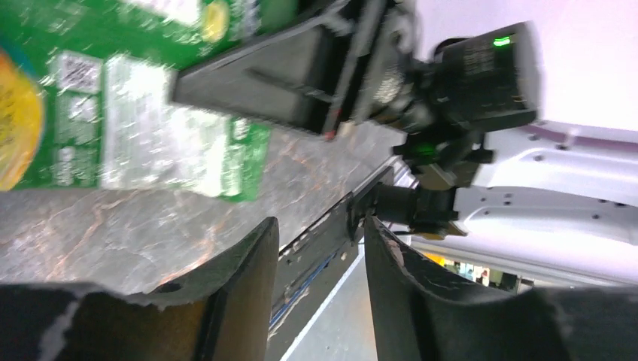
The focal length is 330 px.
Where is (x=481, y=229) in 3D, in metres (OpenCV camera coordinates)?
(0.205, 0.063, 0.421)

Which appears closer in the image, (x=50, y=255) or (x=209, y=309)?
(x=209, y=309)

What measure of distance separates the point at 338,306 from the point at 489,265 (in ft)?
1.619

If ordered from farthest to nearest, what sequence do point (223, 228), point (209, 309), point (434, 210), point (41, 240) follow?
1. point (434, 210)
2. point (223, 228)
3. point (41, 240)
4. point (209, 309)

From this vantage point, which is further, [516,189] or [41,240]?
[516,189]

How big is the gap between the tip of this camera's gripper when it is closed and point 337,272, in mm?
324

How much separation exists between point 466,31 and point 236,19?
0.646 metres

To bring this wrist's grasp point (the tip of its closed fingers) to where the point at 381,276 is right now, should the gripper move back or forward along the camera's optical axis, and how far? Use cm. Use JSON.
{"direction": "back", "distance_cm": 4.6}

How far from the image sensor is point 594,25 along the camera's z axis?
0.569 meters

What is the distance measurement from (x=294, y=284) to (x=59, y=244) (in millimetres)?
237

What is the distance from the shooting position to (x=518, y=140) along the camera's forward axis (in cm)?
27.2

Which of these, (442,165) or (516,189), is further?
(516,189)

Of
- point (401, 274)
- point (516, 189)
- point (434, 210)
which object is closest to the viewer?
point (401, 274)

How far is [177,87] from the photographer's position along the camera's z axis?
144 millimetres

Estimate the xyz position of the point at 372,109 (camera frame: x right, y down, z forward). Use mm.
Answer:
(33, -50, 223)

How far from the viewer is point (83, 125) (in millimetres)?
135

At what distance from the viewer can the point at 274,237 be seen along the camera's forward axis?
0.444 feet

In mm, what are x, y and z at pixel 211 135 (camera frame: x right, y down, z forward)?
(-59, -24, 170)

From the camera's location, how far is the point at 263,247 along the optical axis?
4.42 inches

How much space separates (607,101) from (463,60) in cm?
58.0

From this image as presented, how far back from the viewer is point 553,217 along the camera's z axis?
1.176 feet

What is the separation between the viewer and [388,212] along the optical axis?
1.664ft

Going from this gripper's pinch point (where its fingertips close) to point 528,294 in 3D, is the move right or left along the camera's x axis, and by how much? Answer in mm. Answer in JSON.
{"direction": "right", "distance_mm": 24}

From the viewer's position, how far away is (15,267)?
0.142 metres

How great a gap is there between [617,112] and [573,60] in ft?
0.404

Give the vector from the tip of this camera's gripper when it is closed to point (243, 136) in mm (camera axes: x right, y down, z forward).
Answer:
(-43, -44, 33)

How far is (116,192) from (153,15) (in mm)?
95
